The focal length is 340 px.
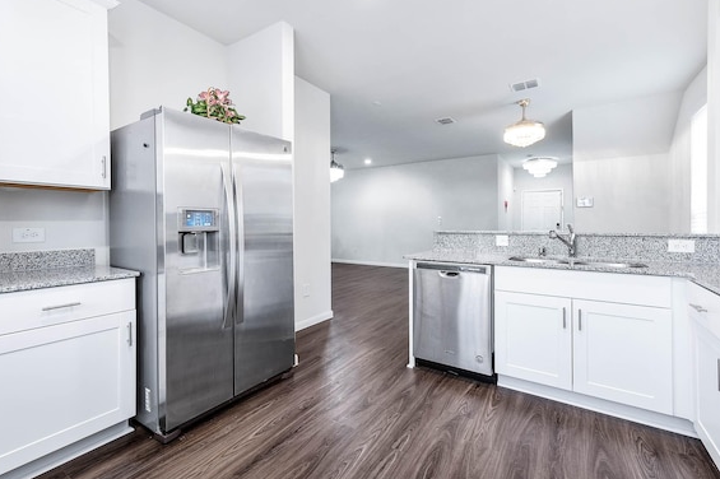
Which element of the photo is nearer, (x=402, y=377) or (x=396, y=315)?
(x=402, y=377)

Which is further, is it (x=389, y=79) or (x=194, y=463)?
(x=389, y=79)

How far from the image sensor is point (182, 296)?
1910mm

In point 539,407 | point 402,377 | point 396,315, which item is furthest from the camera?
point 396,315

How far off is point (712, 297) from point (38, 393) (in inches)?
120

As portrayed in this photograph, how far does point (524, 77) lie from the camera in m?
3.47

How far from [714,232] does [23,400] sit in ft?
12.6

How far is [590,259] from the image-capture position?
242cm

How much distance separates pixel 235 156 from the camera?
215cm

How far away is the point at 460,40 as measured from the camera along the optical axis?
2.80 m

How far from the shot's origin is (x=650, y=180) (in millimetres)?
4187

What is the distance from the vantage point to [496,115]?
475 centimetres

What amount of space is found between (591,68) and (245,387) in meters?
4.19

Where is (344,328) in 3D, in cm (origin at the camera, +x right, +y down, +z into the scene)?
(-16, 98, 380)

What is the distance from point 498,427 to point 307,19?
3088 millimetres

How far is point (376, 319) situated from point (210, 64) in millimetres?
3139

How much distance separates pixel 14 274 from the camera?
185 centimetres

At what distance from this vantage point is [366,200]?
9109 millimetres

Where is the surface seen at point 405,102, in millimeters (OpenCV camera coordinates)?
(595, -1760, 4266)

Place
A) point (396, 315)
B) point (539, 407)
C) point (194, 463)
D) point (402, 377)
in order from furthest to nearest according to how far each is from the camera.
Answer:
point (396, 315) > point (402, 377) > point (539, 407) > point (194, 463)

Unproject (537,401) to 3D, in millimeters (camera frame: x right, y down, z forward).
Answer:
(1175, 1072, 2218)

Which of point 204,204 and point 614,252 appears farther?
point 614,252

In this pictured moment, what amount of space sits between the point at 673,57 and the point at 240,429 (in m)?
4.70
